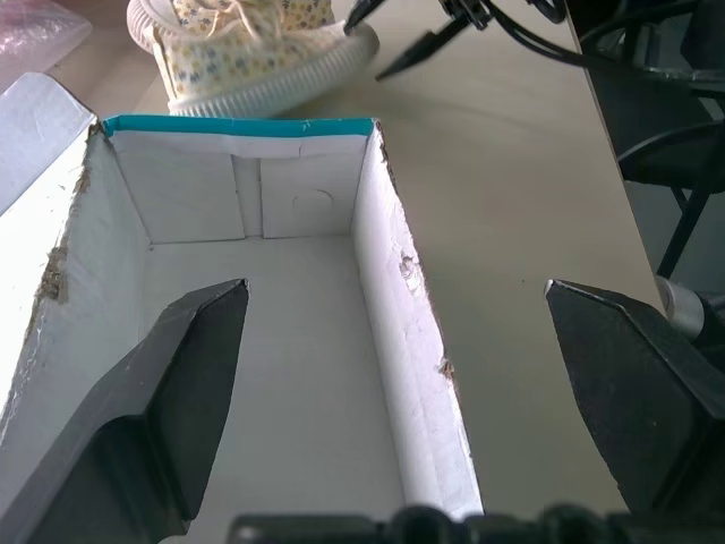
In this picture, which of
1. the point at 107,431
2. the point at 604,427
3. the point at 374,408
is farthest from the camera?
the point at 374,408

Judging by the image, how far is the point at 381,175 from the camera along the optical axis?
0.197 m

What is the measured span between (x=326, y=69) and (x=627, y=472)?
301 millimetres

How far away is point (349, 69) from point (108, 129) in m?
0.187

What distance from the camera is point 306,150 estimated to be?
0.701ft

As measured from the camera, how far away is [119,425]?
58 millimetres

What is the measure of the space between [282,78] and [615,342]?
274 mm

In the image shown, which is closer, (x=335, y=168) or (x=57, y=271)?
(x=57, y=271)

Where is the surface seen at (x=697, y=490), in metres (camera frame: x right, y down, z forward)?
(0.047, 0.030, 0.062)

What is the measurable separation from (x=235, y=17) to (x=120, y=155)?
0.144 m

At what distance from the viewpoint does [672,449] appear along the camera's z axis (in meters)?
0.064

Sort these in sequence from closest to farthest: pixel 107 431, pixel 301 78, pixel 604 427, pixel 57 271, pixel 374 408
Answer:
pixel 107 431 < pixel 604 427 < pixel 57 271 < pixel 374 408 < pixel 301 78

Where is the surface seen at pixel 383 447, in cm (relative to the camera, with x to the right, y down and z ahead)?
(1.0, 7.6, 19.8)

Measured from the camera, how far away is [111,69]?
35.1 cm

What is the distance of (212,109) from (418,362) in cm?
20.4

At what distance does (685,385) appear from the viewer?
6.2 cm

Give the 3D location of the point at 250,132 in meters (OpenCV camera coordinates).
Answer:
(-0.051, -0.066, 0.202)

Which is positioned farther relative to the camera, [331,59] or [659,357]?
[331,59]

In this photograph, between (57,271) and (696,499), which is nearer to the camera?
(696,499)

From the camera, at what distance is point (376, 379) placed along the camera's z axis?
0.214 meters

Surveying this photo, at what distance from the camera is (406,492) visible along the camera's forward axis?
0.603 feet

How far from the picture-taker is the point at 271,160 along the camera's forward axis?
21.7cm

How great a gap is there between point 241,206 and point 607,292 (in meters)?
0.194
